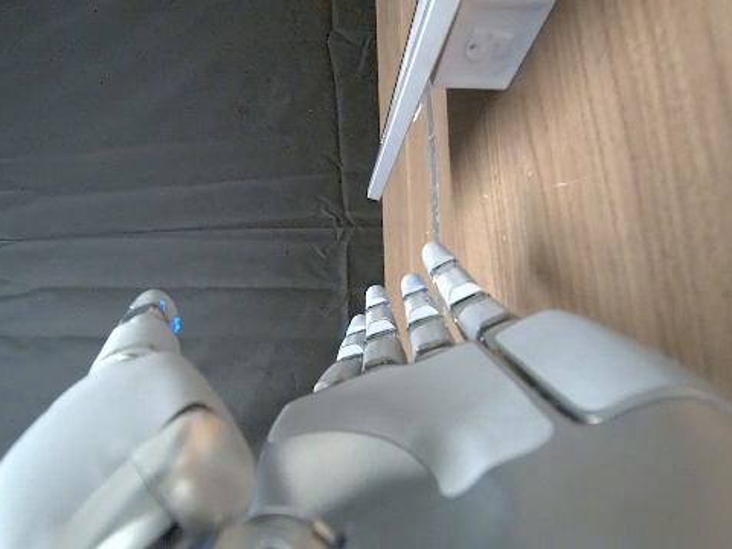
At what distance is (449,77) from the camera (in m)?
0.239

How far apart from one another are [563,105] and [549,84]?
0.066 ft

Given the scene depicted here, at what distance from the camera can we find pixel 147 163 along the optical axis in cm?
61.2

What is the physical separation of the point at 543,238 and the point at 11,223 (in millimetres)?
829

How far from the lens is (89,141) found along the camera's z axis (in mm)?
605

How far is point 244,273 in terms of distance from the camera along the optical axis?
59.6 centimetres

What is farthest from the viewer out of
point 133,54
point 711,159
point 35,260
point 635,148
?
point 133,54

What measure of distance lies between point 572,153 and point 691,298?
0.089m

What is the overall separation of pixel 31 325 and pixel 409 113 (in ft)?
2.313

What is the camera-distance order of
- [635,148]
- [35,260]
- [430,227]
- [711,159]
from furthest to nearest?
[35,260] → [430,227] → [635,148] → [711,159]

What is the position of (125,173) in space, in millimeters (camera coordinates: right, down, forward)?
(-463, -180, 602)

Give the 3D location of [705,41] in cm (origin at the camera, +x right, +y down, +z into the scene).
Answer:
(11.9, -7.6, 14.0)

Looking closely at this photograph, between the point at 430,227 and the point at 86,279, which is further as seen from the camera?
the point at 86,279

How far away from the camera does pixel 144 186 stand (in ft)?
1.973

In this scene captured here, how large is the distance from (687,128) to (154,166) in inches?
28.36

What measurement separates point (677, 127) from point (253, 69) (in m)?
0.733

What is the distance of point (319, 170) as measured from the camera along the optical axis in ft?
2.172

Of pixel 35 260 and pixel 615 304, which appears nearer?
pixel 615 304

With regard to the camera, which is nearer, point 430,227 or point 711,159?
point 711,159

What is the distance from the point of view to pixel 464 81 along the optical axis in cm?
24.4

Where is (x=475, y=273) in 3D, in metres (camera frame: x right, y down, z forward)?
(0.089, 0.000, 0.301)

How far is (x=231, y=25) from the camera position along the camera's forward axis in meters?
0.709

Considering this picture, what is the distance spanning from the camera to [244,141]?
0.652 meters
